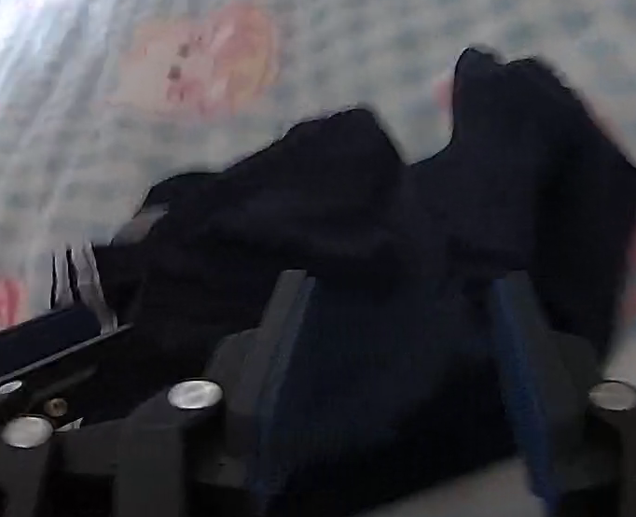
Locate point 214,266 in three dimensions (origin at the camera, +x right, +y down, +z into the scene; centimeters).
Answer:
(-3.7, 0.4, 20.5)

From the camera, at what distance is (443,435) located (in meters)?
0.137

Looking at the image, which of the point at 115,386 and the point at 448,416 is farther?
the point at 115,386

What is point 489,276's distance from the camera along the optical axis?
5.93 inches

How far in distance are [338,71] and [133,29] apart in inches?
9.54

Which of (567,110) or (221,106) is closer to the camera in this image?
(567,110)

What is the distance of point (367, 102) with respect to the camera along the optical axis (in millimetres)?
287

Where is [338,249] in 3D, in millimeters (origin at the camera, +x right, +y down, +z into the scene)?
(6, -3, 178)

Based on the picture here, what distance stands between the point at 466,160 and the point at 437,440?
0.093 m

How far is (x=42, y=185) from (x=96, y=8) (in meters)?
0.257

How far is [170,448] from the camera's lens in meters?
0.074

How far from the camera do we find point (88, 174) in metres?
0.350

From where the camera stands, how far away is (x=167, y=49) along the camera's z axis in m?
0.412

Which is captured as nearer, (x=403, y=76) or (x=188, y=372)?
(x=188, y=372)

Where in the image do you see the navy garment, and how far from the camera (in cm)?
(403, 224), 18.0 cm

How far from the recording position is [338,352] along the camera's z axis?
0.529 ft

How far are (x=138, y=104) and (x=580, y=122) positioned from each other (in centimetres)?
30.9

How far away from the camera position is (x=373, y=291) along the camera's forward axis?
6.65 inches
